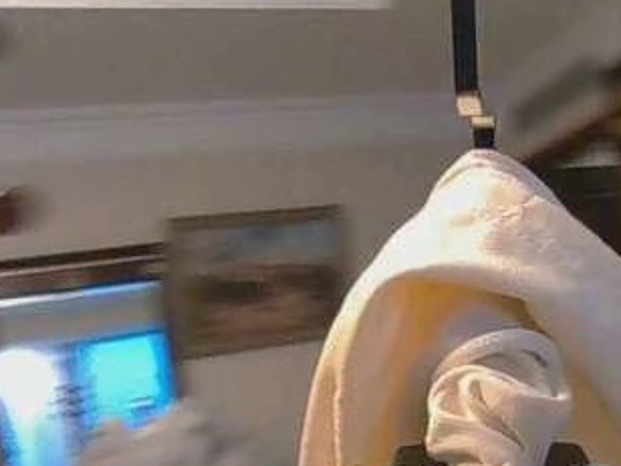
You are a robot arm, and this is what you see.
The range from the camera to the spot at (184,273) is three hundred sixty centimetres.
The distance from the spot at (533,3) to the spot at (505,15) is fourteen centimetres.
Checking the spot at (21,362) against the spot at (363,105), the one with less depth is the spot at (21,362).
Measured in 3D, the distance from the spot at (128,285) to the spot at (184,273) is twenty-four centimetres.
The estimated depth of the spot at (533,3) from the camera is three hundred eleven centimetres.
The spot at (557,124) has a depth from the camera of three hundred sixty-eight centimetres.
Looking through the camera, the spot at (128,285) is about three hundred forty-nine centimetres away.
